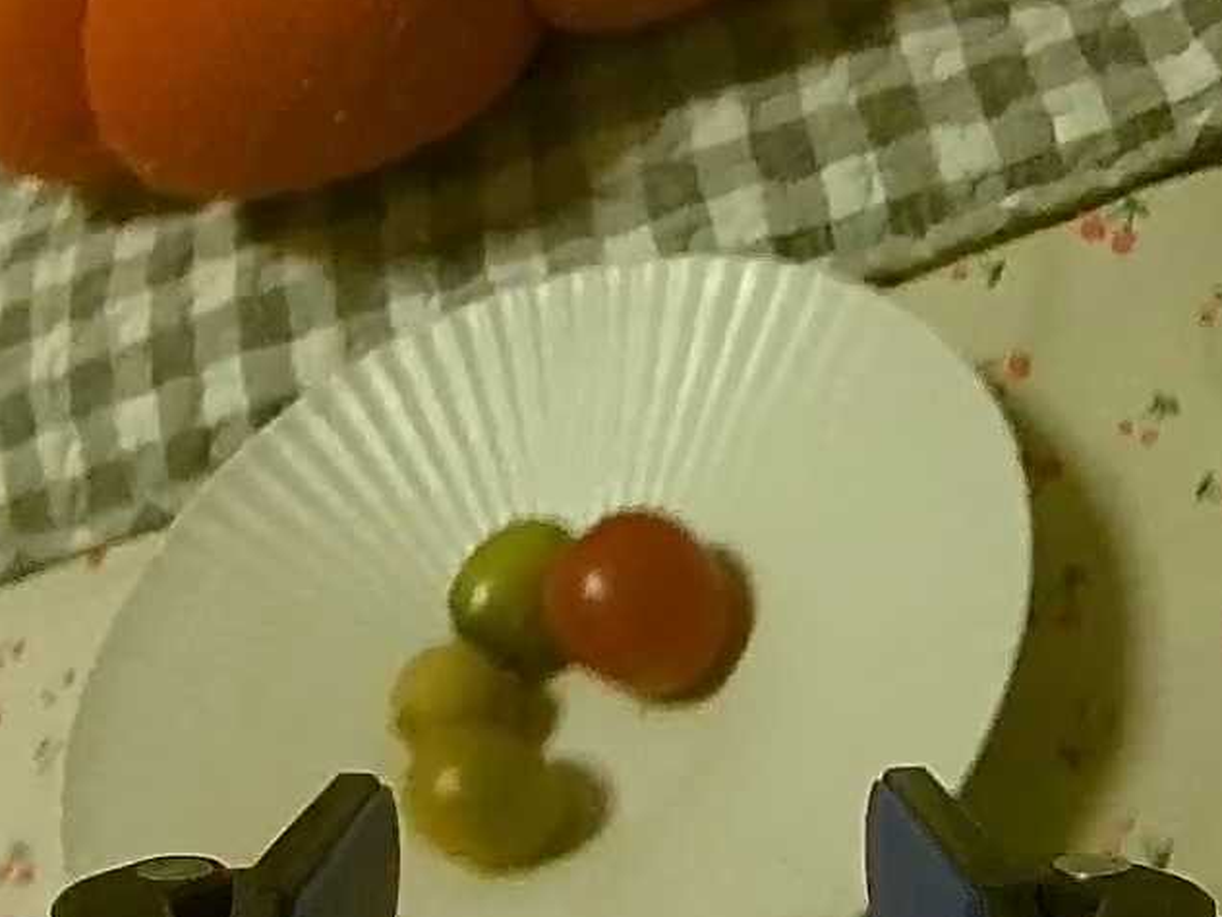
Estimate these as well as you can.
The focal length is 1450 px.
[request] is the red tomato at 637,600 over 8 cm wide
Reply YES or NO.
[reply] NO
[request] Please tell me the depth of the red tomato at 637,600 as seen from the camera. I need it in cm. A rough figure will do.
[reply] It's 28 cm away.
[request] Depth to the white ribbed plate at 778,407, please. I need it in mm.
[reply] The depth is 310 mm.
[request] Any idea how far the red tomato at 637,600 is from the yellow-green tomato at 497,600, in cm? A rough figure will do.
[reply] They're about 4 cm apart.
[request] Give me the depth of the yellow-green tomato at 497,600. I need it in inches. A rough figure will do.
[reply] Depth: 12 in.
